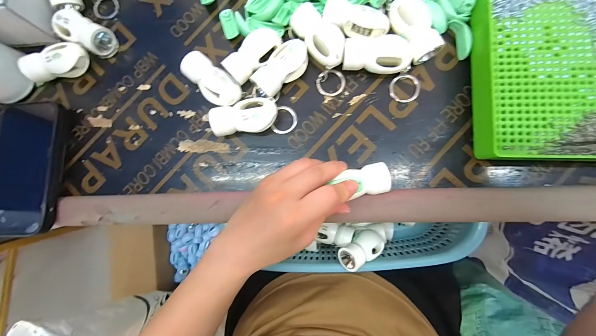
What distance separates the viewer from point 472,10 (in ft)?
0.819

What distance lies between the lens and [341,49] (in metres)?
0.253

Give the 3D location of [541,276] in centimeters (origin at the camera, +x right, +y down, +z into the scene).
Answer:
(46.4, 20.6, 47.9)

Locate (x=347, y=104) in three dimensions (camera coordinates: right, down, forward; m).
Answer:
(0.053, -0.069, 0.273)

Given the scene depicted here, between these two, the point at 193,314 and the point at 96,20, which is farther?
the point at 96,20

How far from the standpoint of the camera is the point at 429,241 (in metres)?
0.354

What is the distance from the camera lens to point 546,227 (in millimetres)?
533

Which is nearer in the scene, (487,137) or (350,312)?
(487,137)

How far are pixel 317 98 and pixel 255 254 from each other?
0.172 metres

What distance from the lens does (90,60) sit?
0.298 meters

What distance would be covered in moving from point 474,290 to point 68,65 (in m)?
0.907

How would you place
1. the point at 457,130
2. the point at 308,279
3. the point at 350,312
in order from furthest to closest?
1. the point at 308,279
2. the point at 350,312
3. the point at 457,130

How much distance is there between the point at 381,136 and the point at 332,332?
0.757ft

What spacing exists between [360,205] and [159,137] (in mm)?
237

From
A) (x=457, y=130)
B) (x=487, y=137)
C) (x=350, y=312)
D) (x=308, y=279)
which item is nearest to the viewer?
(x=487, y=137)

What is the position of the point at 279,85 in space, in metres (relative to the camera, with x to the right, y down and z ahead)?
(-0.019, -0.086, 0.263)

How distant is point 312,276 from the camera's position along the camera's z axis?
0.342m

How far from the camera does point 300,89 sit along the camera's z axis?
0.278m

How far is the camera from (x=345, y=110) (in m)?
0.272

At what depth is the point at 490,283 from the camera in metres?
0.664

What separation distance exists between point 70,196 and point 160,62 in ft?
0.609

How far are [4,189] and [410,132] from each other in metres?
0.453
